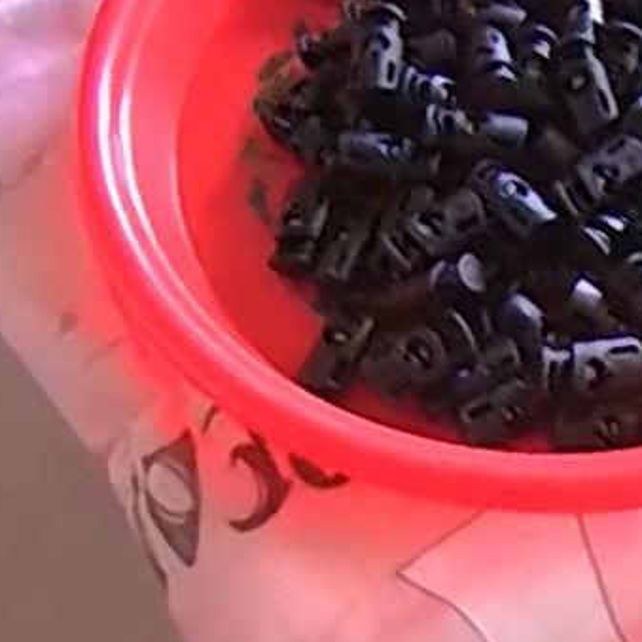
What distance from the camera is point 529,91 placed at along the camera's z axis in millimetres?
317

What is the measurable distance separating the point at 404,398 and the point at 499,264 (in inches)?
1.70

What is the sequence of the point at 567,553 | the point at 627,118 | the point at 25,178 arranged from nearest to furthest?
the point at 567,553, the point at 627,118, the point at 25,178

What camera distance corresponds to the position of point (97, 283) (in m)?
0.32

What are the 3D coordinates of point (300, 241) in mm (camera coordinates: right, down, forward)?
(-5, -21, 321)

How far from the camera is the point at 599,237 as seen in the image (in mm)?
300

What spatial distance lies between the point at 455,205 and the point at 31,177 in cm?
12.4

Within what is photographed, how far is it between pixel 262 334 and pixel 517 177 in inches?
3.04

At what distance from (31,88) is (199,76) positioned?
4.8 cm

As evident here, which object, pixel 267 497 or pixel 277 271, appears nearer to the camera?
pixel 267 497

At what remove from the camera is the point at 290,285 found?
32.0 centimetres

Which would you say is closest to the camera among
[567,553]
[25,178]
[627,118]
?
[567,553]

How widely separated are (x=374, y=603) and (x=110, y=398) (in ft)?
0.29

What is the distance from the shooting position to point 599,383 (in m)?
0.28

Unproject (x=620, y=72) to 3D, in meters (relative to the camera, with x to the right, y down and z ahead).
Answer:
(0.081, -0.067, 0.316)

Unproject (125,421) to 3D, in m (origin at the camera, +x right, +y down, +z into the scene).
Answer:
(-0.048, 0.025, 0.312)

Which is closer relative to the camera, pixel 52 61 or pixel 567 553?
pixel 567 553

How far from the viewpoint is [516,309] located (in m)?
0.30

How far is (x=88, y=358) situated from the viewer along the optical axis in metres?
0.32

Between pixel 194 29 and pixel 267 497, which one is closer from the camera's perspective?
pixel 267 497

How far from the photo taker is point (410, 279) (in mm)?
301

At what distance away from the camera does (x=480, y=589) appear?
27.8cm

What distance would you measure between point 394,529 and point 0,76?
0.18 meters
